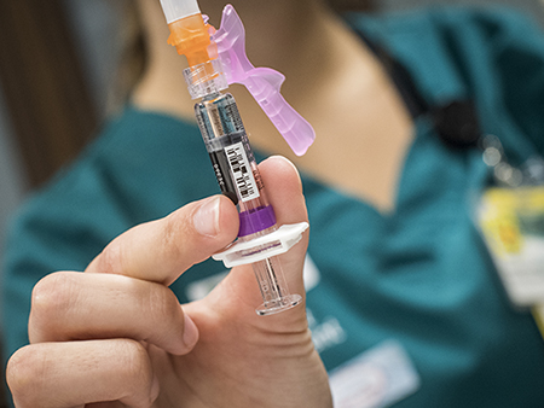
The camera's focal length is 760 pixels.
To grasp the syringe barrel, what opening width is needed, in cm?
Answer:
For the syringe barrel, the width is 1 cm.
